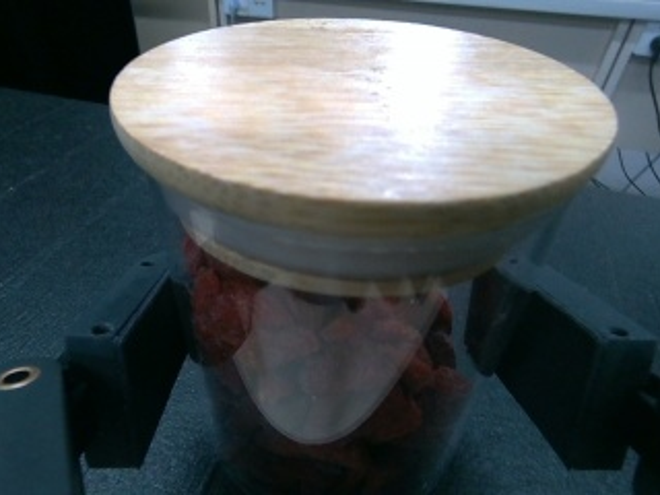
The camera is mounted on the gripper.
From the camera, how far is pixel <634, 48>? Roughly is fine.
128 centimetres
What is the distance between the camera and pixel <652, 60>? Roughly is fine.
129 centimetres
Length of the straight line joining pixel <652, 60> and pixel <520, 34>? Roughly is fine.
35 centimetres
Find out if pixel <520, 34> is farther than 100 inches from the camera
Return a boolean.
False
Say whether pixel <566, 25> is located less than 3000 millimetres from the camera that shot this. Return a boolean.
True
